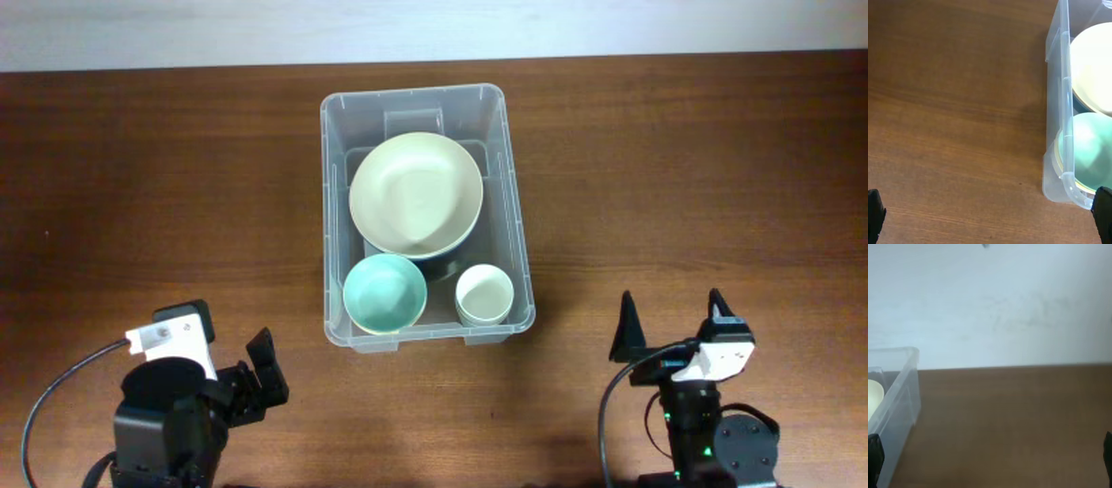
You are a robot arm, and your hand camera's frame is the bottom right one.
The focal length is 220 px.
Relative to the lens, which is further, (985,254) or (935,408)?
(985,254)

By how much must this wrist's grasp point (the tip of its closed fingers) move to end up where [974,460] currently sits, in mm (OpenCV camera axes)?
(-25, 124, 274)

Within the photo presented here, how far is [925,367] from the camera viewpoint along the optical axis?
0.69 m

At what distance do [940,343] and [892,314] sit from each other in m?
0.15

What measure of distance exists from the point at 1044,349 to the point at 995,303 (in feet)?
0.66

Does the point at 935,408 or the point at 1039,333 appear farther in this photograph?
the point at 1039,333

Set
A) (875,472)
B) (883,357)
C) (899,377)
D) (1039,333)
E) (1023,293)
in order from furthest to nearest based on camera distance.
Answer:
(1039,333), (1023,293), (883,357), (899,377), (875,472)

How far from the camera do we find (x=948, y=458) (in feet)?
1.23

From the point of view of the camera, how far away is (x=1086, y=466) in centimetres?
35.0

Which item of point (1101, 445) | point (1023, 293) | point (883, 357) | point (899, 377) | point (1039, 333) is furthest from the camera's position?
point (1039, 333)

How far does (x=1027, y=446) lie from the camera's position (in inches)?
15.42

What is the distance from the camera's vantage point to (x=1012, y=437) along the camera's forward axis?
0.41 meters

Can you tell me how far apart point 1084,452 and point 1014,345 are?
356 millimetres

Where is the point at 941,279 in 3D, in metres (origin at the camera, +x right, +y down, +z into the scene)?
(-0.127, -0.225, 0.570)

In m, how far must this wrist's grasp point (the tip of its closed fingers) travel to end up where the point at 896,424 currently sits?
0.31

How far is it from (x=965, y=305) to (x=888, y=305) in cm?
21.5

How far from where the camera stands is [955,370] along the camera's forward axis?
667mm

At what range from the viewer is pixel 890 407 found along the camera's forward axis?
31.7cm

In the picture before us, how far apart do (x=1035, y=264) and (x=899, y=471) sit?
0.54 metres

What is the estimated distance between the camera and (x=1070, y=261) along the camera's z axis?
21.36 inches

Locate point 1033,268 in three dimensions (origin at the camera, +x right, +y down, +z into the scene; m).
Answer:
(0.110, -0.246, 0.553)

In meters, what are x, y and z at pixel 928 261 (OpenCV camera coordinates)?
(-0.155, -0.263, 0.551)

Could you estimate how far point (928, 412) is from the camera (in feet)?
1.60

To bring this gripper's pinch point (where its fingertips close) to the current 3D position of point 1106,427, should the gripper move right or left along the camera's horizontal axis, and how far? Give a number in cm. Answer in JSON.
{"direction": "right", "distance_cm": 22.6}

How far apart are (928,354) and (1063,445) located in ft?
1.50

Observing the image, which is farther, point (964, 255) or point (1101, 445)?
point (964, 255)

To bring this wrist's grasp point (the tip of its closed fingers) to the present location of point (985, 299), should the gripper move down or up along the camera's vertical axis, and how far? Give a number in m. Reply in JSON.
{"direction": "up", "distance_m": 0.212}
